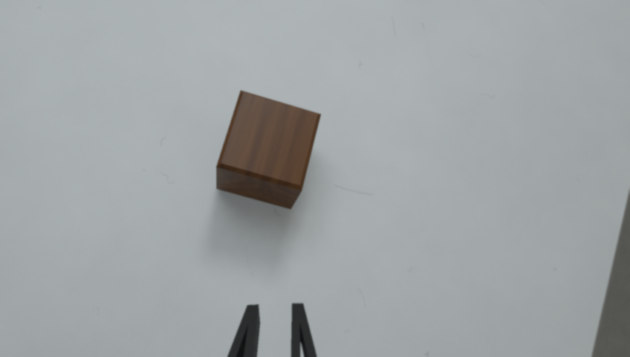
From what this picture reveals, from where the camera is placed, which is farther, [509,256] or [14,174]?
[509,256]

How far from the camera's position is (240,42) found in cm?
23.5

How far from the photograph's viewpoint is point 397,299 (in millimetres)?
213

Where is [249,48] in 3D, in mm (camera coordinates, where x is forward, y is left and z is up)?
(235, 31, 62)

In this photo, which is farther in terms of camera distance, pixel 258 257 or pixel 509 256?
pixel 509 256

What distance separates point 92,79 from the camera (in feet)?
0.709

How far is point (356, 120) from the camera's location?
0.768 ft

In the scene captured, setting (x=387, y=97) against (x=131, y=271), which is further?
(x=387, y=97)

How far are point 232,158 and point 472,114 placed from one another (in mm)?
130

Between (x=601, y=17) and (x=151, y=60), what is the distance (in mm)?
249

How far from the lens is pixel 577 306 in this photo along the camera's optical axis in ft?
0.746

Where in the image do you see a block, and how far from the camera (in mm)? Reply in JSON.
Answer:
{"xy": [267, 150], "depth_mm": 186}

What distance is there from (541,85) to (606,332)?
1.208 meters

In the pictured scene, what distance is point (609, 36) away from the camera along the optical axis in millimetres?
279

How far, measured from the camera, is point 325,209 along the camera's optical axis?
0.219m

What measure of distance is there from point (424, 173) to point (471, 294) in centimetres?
5.9

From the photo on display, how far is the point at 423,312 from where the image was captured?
0.213m

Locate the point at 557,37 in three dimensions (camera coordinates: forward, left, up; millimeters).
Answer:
(272, -134, 78)
